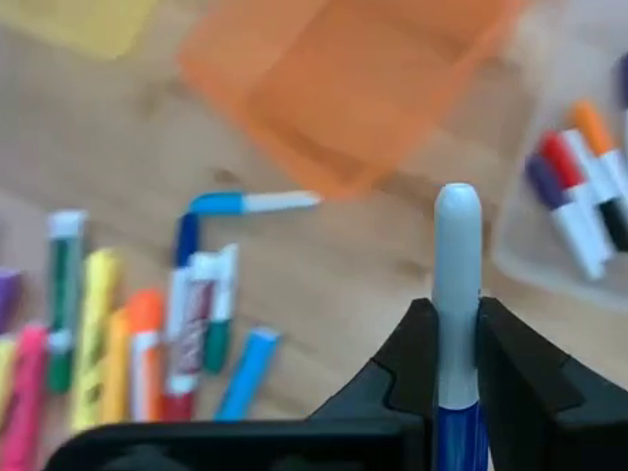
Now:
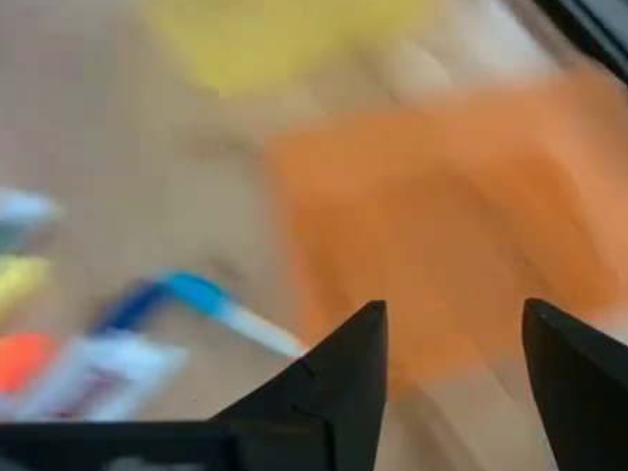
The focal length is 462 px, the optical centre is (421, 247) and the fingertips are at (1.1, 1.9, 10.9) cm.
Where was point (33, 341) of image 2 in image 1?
[145, 294]
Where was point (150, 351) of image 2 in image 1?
[216, 256]
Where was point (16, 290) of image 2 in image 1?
[110, 273]
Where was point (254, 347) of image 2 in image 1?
[279, 215]
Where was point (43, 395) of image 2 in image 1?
[177, 316]
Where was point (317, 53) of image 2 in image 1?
out of view
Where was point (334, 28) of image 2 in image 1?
out of view
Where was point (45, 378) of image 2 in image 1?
[171, 306]
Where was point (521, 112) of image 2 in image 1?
out of view
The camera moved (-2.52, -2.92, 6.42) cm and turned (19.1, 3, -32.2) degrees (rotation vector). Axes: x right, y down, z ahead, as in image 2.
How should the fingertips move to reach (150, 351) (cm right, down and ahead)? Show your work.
In image 1: (216, 256)
Lens distortion: small
Without the rotation = (216, 256) rotated by (-19.1, -3, 32.2) degrees = (168, 284)
Disparity in y = 284 − 351 = -67 px
Pixels from centre = 284 − 247 = 37 px
Depth = (focal length × move down − pixels from centre × move ahead) ÷ disparity = (462 × (-2.92) − 37 × 6.42) ÷ (-67) = (-1349.04 − 237.54) ÷ (-67) = -1586.58 ÷ (-67) = 23.7 cm
Right of the camera = (x − centre x) × depth ÷ focal length = (150 − 421) × 23.7 ÷ 462 = -13.9 cm
Down from the camera = (y − centre y) × depth ÷ focal length = (351 − 247) × 23.7 ÷ 462 = 5.3 cm
From the fingertips = (right, down, depth) − fingertips = (-13.9, 5.3, 23.7) − (1.1, 1.9, 10.9) = (-15.0, 3.4, 12.8) cm
Would closing now pinch that exact spot? no
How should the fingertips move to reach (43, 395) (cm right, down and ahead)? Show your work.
In image 1: (177, 316)
Lens distortion: small
Without the rotation = (177, 316) rotated by (-19.1, -3, 32.2) degrees = (88, 314)
Disparity in y = 314 − 395 = -81 px
Pixels from centre = 314 − 247 = 67 px
Depth = (focal length × move down − pixels from centre × move ahead) ÷ disparity = (462 × (-2.92) − 67 × 6.42) ÷ (-81) = (-1349.04 − 430.14) ÷ (-81) = -1779.18 ÷ (-81) = 22.0 cm
Right of the camera ≈ -18.3 cm
Down from the camera ≈ 7.1 cm
From the fingertips = (right, down, depth) − fingertips = (-18.3, 7.1, 22.0) − (1.1, 1.9, 10.9) = (-19.4, 5.2, 11.1) cm
Would closing now pinch that exact spot? no
